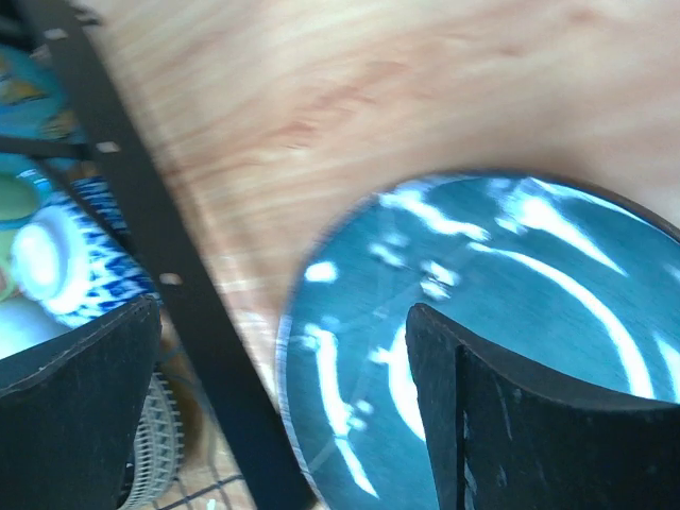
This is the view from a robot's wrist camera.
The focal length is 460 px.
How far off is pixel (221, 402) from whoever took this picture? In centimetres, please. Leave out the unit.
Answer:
23.6
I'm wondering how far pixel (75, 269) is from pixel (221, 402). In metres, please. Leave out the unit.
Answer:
0.123
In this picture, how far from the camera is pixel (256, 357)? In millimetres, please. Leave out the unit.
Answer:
298
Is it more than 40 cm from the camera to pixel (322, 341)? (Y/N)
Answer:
N.
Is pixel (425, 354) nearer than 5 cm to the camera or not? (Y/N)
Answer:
N.
